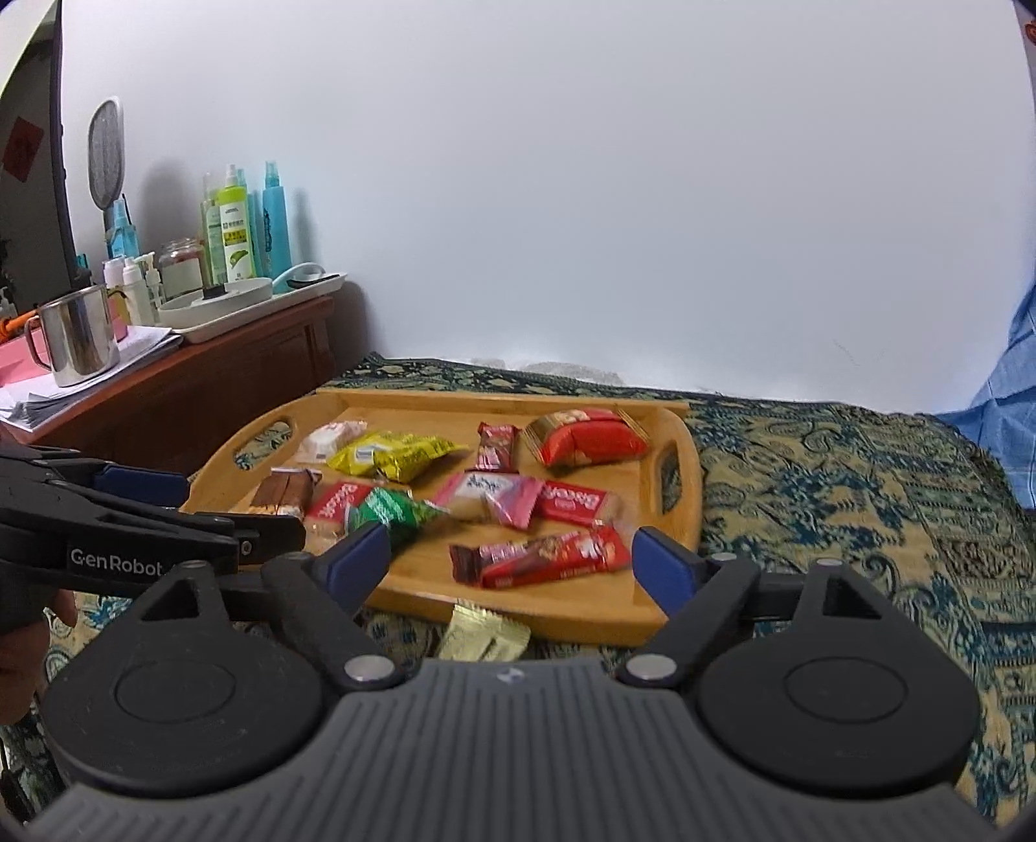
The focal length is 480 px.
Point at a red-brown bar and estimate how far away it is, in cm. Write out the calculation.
Position in the image: (543, 556)
Edge pixels: (537, 538), (543, 583)
Apparent size = √((543 - 537)² + (583 - 538)²) = 45 px
True size ≈ 2.5 cm
Depth = focal length · true size / apparent size = 480 · 2.5 / 45 = 26.7 cm
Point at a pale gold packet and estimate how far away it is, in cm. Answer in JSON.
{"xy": [482, 631], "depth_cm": 20.4}
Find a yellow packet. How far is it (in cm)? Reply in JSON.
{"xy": [395, 454], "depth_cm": 34.2}
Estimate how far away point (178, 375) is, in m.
0.410
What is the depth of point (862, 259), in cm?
44.7
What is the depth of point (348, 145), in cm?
61.0
